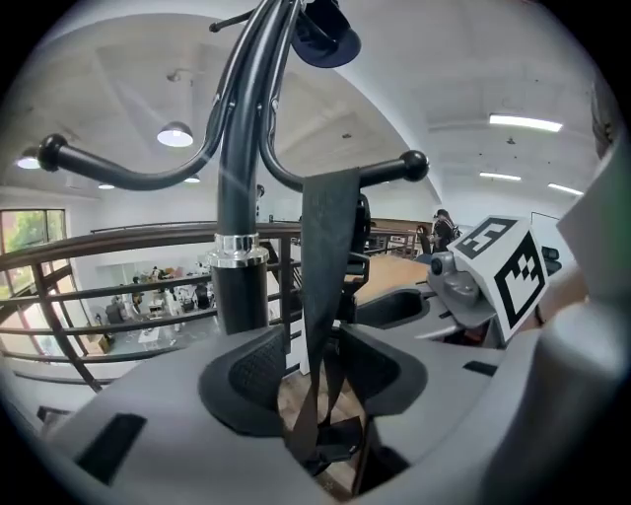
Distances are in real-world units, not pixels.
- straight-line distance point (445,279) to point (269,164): 182 millimetres
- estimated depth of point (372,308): 157 millimetres
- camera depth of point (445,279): 115 millimetres
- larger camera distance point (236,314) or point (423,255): point (423,255)
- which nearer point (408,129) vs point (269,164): point (269,164)
